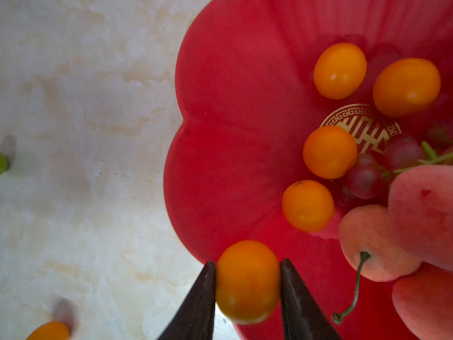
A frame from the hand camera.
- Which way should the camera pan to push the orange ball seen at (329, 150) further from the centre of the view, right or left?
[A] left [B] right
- [A] left
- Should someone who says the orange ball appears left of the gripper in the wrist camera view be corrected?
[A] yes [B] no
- [A] yes
